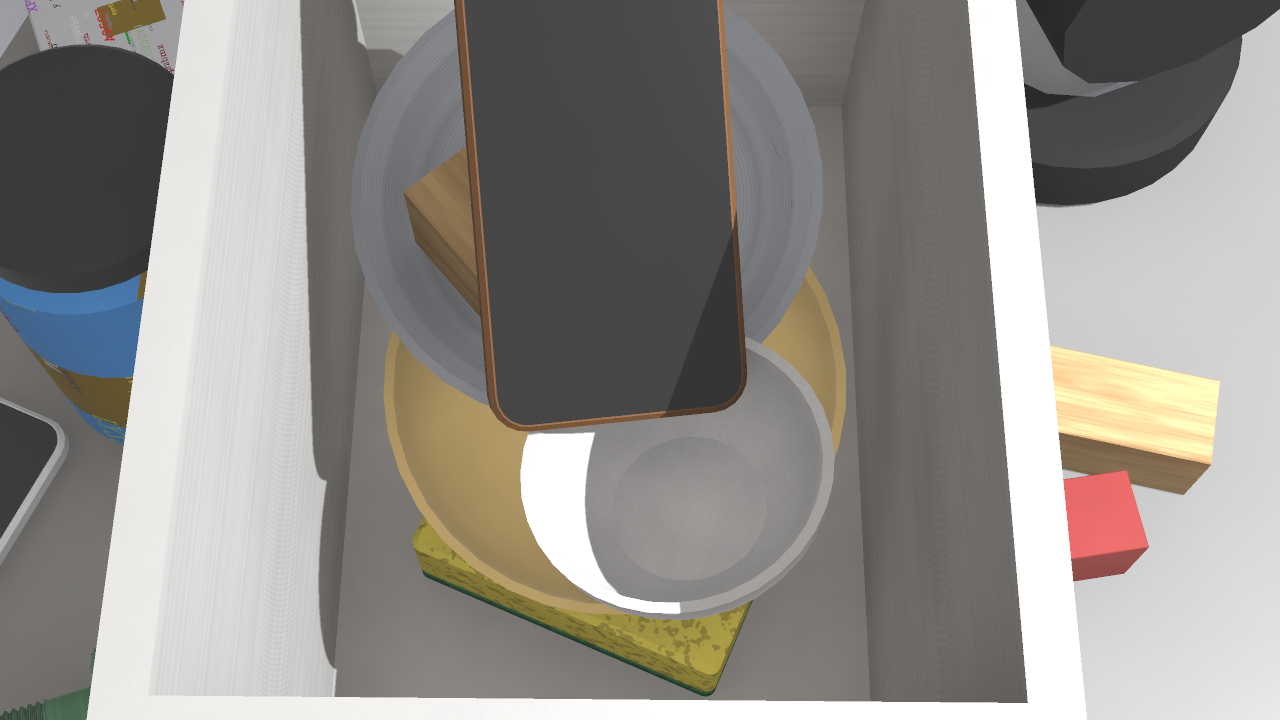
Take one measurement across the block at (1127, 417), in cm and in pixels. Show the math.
True size ≈ 3.7 cm
Edges: (1117, 470), (1139, 364)
Size in pixels = sqrt((1139 - 1117)^2 + (470 - 364)^2) = 108 px
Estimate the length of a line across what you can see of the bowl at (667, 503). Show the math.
True size ≈ 8.1 cm
Edges: (548, 556), (830, 433)
Size in pixels = sqrt((830 - 548)^2 + (556 - 433)^2) = 308 px
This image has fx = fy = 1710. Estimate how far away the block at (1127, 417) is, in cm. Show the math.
Distance from the camera = focal length * true size / size in pixels = 1710 * 3.7 / 108 = 58.6 cm
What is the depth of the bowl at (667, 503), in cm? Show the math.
Distance from the camera = focal length * true size / size in pixels = 1710 * 8.1 / 308 = 45.0 cm
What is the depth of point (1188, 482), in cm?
58.5
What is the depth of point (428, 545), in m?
0.547
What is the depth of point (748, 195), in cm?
51.9
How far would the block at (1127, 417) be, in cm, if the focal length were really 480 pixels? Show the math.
Distance from the camera = focal length * true size / size in pixels = 480 * 3.7 / 108 = 16.4 cm
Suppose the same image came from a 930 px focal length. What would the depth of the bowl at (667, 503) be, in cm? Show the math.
Distance from the camera = focal length * true size / size in pixels = 930 * 8.1 / 308 = 24.5 cm
